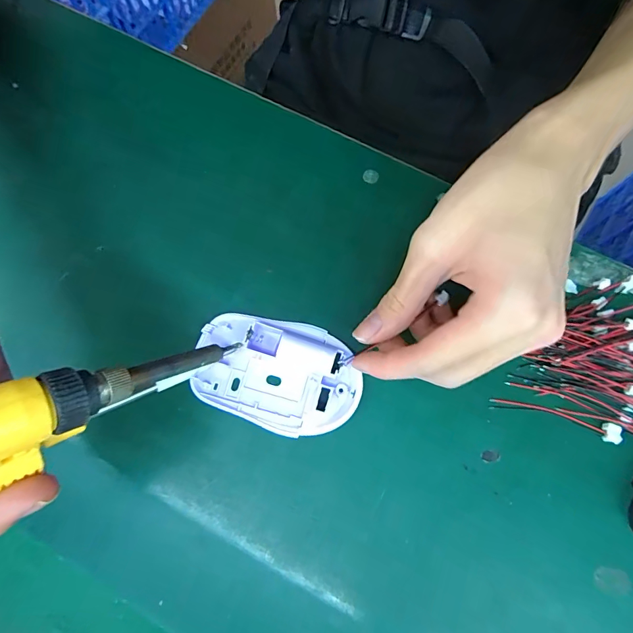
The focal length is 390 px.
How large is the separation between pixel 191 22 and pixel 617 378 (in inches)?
31.84

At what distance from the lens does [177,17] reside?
645mm

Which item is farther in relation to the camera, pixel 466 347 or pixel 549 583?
pixel 549 583

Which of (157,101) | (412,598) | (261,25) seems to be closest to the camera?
(412,598)

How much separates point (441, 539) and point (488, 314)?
0.130m

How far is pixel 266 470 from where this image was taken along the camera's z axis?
0.219 m

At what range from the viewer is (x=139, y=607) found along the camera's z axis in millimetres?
198

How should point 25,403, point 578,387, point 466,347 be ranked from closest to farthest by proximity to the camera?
point 25,403, point 466,347, point 578,387

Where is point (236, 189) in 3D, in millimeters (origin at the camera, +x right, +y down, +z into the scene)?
(-56, -88, 271)

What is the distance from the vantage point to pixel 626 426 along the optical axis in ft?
0.723

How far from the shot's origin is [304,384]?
22.6 centimetres

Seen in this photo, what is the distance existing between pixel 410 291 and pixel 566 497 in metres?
0.144

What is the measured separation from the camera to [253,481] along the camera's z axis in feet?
0.712

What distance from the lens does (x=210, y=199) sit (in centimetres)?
27.1

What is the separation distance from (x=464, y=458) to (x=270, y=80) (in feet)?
1.143

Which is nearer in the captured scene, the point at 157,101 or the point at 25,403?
the point at 25,403

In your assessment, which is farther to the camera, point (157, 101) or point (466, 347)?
point (157, 101)

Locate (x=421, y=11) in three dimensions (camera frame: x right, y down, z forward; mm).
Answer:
(80, -232, 296)

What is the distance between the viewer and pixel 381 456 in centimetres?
21.8

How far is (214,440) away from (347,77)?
0.312 meters

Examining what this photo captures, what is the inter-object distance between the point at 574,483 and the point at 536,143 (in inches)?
7.09

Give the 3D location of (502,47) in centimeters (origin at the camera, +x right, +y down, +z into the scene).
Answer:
(13.7, -19.9, 28.8)

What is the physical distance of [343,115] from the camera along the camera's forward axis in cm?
34.7
